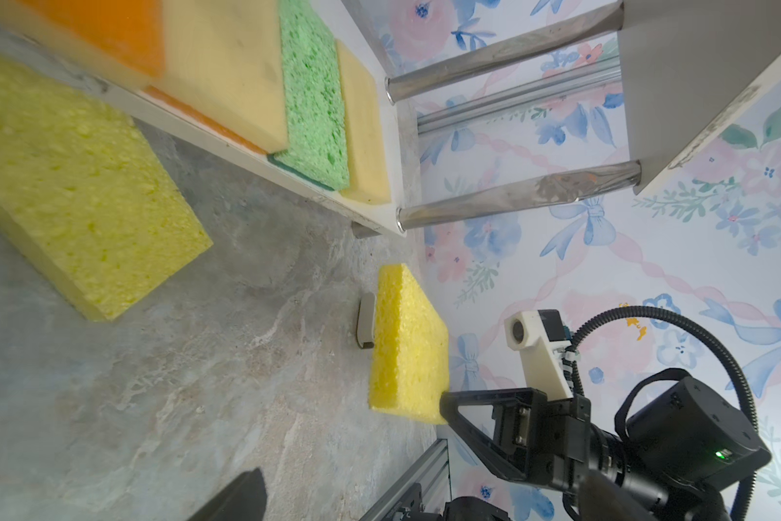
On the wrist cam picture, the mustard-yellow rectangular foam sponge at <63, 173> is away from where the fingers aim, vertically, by 7 cm up.
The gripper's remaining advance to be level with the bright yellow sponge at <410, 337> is 10 cm.
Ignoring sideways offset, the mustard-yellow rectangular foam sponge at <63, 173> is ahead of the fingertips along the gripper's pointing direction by 10 cm.
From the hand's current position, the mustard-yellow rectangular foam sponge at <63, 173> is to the left.
